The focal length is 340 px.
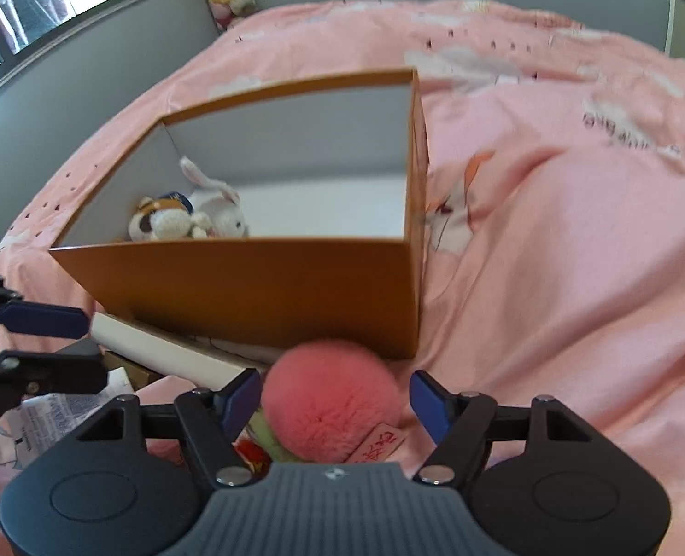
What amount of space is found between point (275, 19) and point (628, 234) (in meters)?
1.14

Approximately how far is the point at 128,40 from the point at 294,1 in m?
0.95

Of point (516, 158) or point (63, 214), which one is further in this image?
point (63, 214)

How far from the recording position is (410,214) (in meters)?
0.16

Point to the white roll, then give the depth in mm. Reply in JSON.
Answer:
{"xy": [167, 350], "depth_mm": 222}

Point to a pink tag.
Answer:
(379, 445)

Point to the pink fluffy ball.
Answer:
[331, 401]

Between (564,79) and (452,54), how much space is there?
0.20m

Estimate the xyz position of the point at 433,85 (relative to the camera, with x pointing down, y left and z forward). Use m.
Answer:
(-0.270, -0.127, 0.417)

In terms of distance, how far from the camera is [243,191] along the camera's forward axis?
385 mm

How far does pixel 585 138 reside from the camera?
27.2 centimetres

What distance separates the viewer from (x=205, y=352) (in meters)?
0.24

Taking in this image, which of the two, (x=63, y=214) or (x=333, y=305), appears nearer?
(x=333, y=305)

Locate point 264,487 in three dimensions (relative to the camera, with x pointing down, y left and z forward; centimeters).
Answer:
(3.6, 1.3, 5.1)

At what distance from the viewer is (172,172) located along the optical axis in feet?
1.23

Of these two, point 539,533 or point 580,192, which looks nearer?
point 539,533

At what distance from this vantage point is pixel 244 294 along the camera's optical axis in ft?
0.65

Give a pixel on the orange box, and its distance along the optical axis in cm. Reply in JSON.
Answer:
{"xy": [260, 288], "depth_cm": 18.8}

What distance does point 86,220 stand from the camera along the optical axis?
0.840 ft

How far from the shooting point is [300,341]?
0.23 metres

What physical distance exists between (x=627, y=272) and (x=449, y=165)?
0.22 metres
